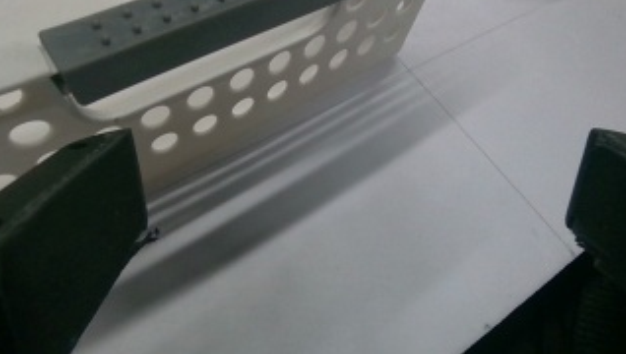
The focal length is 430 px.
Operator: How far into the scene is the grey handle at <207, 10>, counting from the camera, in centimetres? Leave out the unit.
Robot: 8.9
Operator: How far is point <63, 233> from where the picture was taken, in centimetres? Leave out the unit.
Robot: 6.5
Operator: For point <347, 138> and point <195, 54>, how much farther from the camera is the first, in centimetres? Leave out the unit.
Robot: 8.5
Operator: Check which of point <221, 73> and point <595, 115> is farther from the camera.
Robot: point <595, 115>
